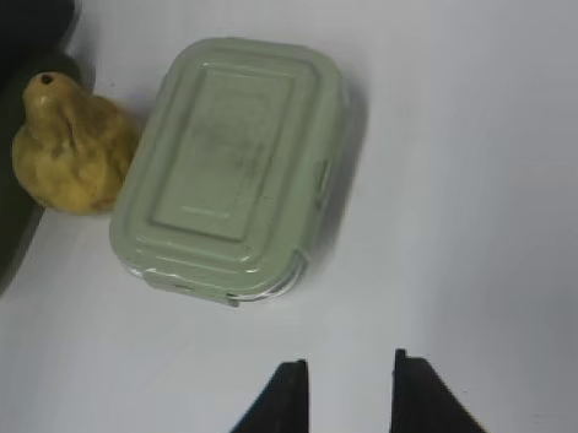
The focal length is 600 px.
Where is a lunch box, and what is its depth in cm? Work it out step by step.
Pixel: (231, 168)
Edges: (197, 296), (266, 42)
Span in pixels = √((266 − 197)² + (296 − 42)²) = 263 px
Real span ≈ 14.7 cm
Depth = focal length × real span ÷ span in pixels = 600 × 14.7 ÷ 263 = 33.5 cm
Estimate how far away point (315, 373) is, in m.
0.327
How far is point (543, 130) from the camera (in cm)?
35.1
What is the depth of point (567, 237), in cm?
32.9
